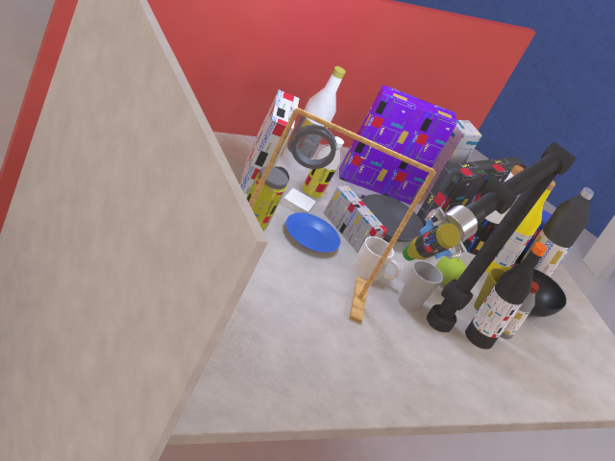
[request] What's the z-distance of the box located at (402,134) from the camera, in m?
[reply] 3.06 m.
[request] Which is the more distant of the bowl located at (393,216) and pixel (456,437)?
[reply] Pixel (456,437).
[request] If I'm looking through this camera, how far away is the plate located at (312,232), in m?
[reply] 2.89 m.
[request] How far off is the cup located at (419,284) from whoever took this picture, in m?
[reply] 2.75 m.
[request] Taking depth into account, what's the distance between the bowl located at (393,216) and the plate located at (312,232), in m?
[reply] 0.30 m.
